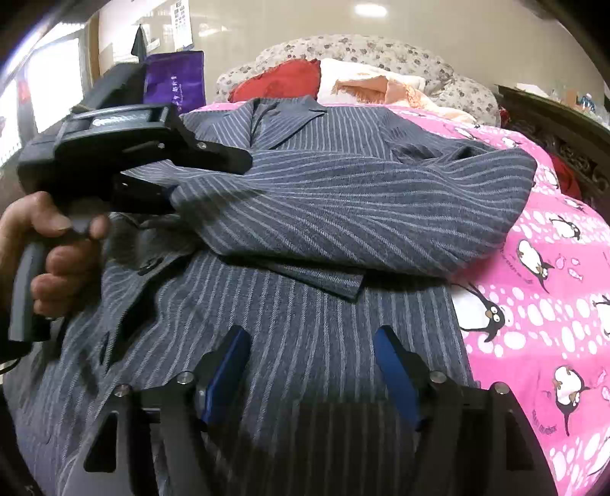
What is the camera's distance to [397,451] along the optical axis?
0.240 feet

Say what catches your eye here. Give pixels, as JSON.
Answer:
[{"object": "penguin bedspread", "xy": [553, 290]}]

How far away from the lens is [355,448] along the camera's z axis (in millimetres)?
77

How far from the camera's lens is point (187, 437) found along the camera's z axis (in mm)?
45

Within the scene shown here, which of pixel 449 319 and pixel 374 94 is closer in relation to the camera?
pixel 449 319

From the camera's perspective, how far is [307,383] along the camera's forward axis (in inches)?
3.95

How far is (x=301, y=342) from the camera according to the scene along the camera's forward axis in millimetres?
116

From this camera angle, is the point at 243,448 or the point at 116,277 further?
the point at 116,277

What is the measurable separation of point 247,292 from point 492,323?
162 millimetres

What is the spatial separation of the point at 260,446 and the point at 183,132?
0.159 m

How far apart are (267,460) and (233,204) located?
13.8cm

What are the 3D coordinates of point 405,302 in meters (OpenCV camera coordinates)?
(0.057, 0.019, 0.130)

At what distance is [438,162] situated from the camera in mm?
169

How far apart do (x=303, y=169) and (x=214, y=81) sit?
4.056ft

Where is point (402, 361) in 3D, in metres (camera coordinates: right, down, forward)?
(0.037, 0.036, 0.083)

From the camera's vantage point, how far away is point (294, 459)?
0.074 m

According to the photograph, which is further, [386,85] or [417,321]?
[386,85]

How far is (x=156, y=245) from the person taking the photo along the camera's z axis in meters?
0.145
